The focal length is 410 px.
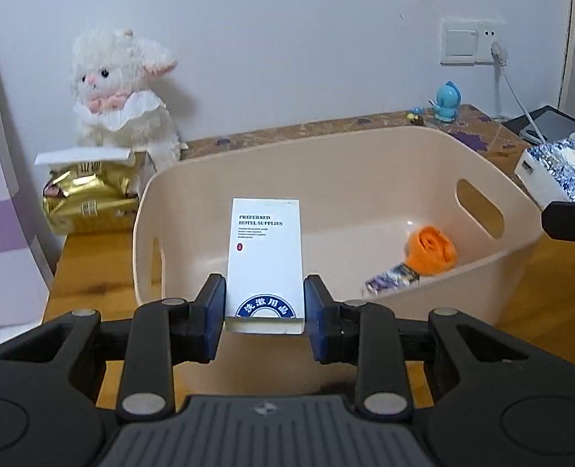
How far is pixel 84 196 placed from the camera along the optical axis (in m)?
0.460

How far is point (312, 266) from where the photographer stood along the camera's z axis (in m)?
0.417

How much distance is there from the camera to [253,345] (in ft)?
0.762

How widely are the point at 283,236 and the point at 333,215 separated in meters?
0.275

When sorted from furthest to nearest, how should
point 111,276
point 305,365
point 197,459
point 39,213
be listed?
point 39,213 > point 111,276 > point 305,365 > point 197,459

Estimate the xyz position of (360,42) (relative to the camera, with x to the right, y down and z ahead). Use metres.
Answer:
(0.130, -0.325, 0.646)

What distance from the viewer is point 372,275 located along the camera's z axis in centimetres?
40.0

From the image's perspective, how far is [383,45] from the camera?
2.158 ft

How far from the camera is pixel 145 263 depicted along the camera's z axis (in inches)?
10.98

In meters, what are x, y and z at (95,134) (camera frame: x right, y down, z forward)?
(-0.261, -0.130, 0.503)

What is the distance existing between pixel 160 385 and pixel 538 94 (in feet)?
3.360

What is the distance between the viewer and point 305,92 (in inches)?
26.72

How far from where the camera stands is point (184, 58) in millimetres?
594

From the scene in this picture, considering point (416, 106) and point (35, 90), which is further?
point (416, 106)

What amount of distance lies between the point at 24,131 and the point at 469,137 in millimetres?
765

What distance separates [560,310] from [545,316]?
2.1 centimetres

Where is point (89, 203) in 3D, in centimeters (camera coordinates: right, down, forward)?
(-23.9, -3.2, 45.6)

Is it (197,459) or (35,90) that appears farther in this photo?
(35,90)

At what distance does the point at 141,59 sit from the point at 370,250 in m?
0.388

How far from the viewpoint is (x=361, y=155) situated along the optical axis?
407mm

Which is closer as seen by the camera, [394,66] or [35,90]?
[35,90]

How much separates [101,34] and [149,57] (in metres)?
0.076

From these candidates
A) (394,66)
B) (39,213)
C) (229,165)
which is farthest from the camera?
(394,66)
